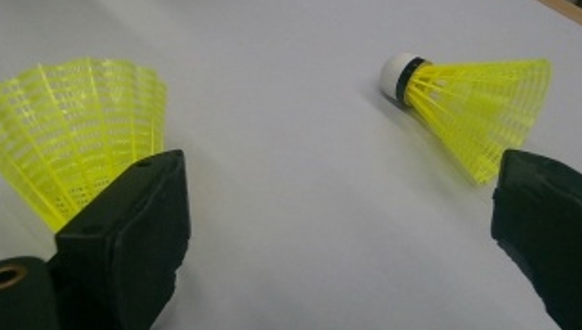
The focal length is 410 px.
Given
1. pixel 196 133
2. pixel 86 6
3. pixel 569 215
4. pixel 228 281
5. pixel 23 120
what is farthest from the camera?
pixel 86 6

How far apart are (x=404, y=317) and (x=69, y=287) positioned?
0.122 m

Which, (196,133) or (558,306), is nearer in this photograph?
(558,306)

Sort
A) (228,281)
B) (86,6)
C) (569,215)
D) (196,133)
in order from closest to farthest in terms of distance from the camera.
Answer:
(569,215), (228,281), (196,133), (86,6)

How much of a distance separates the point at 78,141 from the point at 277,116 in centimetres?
10.4

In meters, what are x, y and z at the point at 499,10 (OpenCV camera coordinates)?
(0.176, -0.131, 0.335)

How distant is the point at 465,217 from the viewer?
18.8cm

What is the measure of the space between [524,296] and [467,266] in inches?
0.98

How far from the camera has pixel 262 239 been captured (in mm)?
163

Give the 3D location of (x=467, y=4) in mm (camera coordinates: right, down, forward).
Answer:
(146, -133, 330)

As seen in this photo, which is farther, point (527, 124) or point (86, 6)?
point (86, 6)

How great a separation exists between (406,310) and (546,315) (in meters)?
0.061

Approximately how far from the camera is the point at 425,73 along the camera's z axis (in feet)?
0.689

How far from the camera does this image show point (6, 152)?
11.8 centimetres

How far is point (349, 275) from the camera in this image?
0.524 feet

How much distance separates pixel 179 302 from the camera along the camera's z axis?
14.3cm

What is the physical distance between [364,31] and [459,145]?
0.117 metres

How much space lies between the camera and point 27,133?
118 mm

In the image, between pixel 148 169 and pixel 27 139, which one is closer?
pixel 148 169

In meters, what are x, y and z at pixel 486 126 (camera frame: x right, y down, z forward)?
(0.090, -0.018, 0.185)

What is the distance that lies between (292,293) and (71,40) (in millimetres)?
173

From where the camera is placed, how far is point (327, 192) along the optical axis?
0.183 m

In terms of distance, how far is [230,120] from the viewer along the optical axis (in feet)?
0.656
